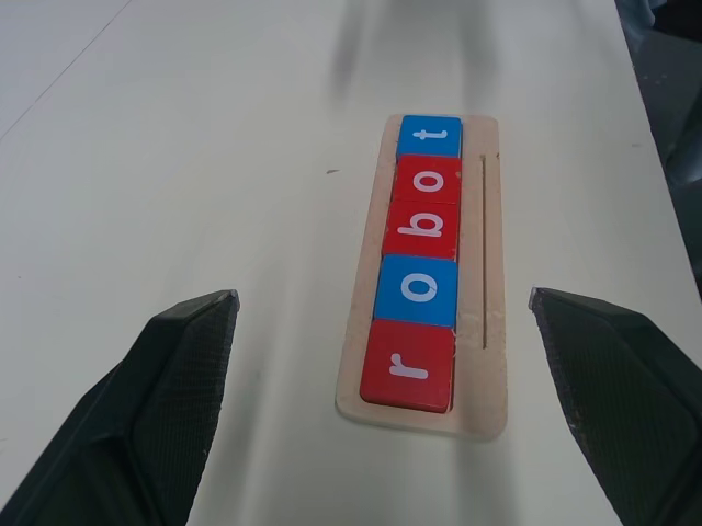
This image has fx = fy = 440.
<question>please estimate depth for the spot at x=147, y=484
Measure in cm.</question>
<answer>6.4 centimeters</answer>
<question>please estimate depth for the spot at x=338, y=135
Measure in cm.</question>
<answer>23.6 centimeters</answer>
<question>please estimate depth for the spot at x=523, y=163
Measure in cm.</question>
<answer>21.1 centimeters</answer>
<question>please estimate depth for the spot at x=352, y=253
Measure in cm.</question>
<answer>19.0 centimeters</answer>
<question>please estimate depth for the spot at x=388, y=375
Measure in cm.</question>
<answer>14.6 centimeters</answer>
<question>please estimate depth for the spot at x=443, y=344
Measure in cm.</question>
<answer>15.0 centimeters</answer>
